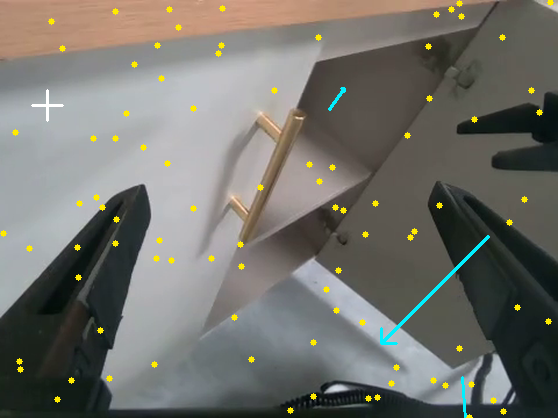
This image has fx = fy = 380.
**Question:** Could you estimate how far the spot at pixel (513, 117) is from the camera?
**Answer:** 0.410 metres

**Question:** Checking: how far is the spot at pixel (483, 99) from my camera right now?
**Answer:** 0.554 metres

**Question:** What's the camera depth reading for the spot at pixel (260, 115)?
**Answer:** 0.335 metres

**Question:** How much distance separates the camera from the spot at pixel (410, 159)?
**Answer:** 0.674 metres

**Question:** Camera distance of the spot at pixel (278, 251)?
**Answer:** 0.798 metres

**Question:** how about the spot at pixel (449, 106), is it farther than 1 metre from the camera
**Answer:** No

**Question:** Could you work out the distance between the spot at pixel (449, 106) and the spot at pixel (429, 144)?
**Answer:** 0.070 metres

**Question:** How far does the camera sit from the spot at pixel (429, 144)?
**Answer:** 0.641 metres

